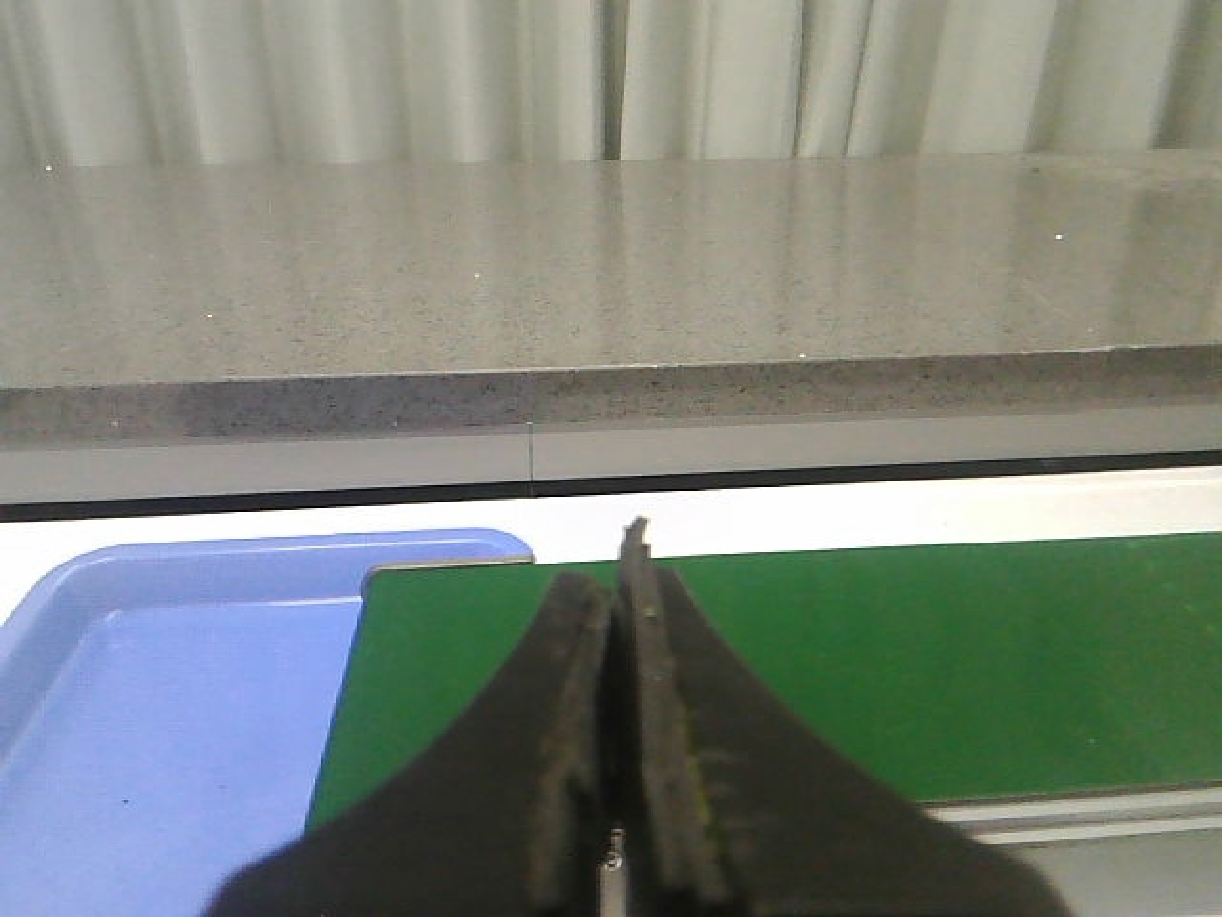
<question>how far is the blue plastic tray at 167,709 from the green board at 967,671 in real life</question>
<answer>363 millimeters</answer>
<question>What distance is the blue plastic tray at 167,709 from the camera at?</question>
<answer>450 millimeters</answer>
